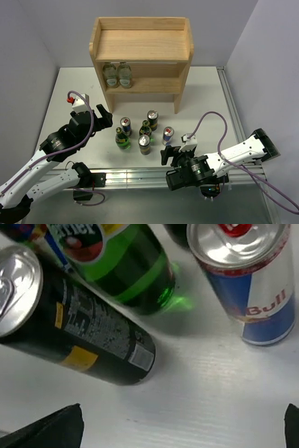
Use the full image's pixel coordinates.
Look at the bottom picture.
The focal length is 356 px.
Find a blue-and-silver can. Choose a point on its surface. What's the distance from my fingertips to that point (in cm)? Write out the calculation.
Where the fingertips would meet: pixel (182, 417), depth ≈ 14.9 cm
Blue-and-silver can: pixel (246, 258), depth ≈ 17.7 cm
Forward = object depth - fingertip depth = 17.7 - 14.9 = 2.8 cm
Right of the fingertips ≈ 3.1 cm
Down from the fingertips ≈ -7.6 cm
Distance = √(forward² + right² + down²) = √(2.8² + 3.1² + (-7.6)²) = 8.7 cm
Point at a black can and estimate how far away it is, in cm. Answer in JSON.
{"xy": [62, 317], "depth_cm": 20.5}
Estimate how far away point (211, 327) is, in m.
0.310
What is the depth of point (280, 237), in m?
0.174
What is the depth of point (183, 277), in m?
0.329
